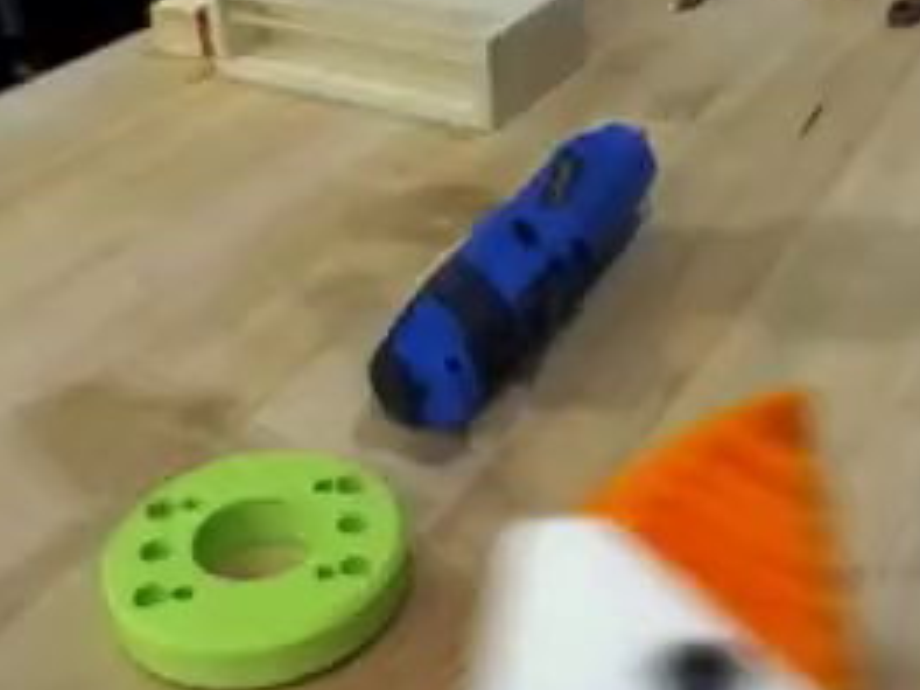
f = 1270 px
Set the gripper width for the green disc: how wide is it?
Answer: approximately 8.4 cm
